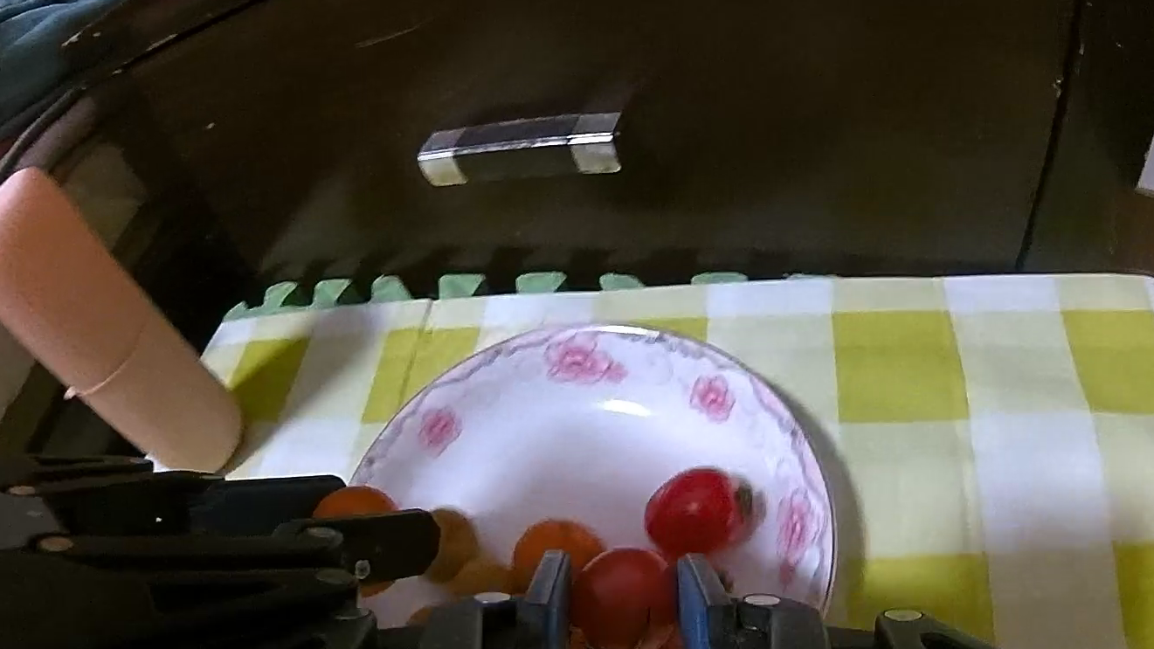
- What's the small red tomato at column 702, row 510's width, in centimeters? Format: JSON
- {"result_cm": 3.9}
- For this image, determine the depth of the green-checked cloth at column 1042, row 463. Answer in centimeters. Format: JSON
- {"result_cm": 21.8}
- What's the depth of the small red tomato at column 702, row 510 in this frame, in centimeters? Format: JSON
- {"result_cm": 21.2}
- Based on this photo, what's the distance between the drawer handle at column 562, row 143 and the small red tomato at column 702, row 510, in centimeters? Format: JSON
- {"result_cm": 15.2}
